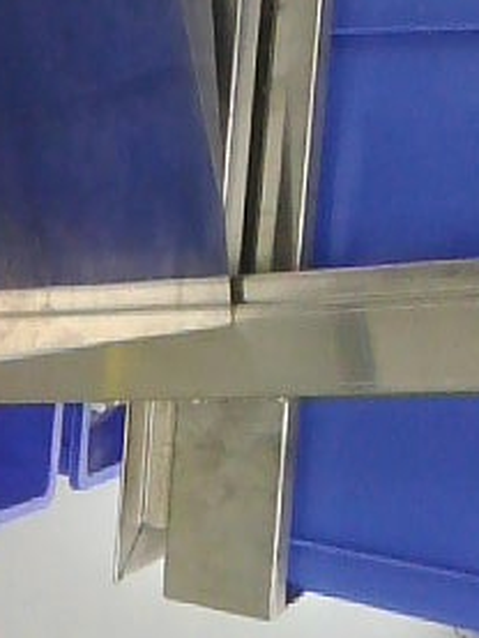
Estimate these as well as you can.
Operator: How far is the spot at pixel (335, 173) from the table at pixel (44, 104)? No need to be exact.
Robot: 22 centimeters.
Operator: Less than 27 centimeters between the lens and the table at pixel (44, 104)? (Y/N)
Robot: N.
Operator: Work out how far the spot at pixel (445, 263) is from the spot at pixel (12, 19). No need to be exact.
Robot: 22 centimeters.
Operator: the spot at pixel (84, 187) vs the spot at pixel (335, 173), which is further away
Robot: The spot at pixel (335, 173).
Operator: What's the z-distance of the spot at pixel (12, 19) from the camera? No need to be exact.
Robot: 39 centimeters.
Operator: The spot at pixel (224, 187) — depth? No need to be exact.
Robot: 64 centimeters.
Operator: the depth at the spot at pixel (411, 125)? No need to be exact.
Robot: 59 centimeters.
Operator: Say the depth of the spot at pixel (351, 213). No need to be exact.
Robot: 59 centimeters.
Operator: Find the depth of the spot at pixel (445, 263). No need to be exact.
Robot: 51 centimeters.
